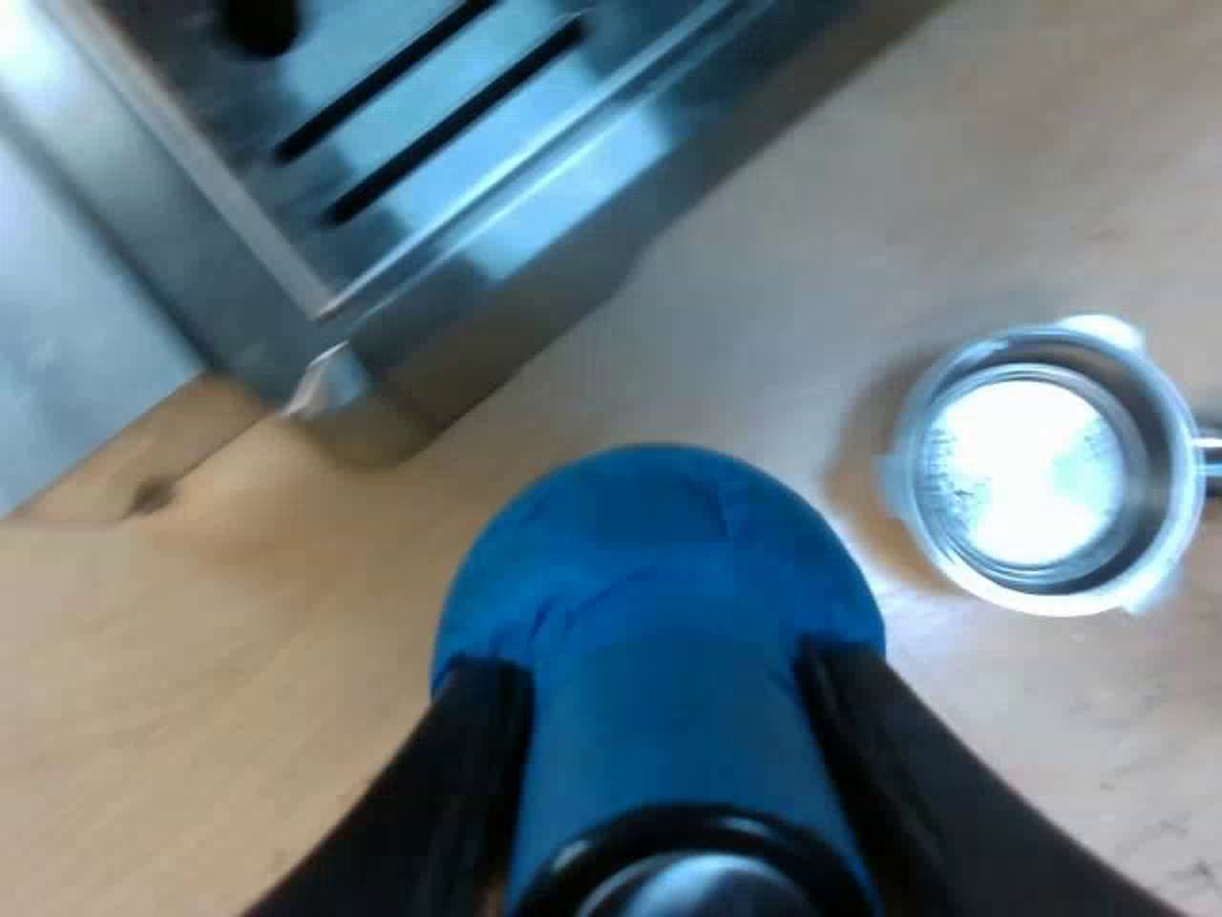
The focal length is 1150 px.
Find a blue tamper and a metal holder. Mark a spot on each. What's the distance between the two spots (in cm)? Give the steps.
Blue tamper: at (661, 575), depth: about 11.2 cm
Metal holder: at (1041, 467), depth: about 25.5 cm
Offset across the image: about 8.9 cm
Depth offset = 25.5 - 11.2 = 14.3 cm
Total distance = sqrt(offset across the image^2 + depth offset^2) = sqrt(8.9^2 + 14.3^2) = 16.8 cm
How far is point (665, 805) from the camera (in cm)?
7.7
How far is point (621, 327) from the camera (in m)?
0.282
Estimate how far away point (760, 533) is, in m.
0.120
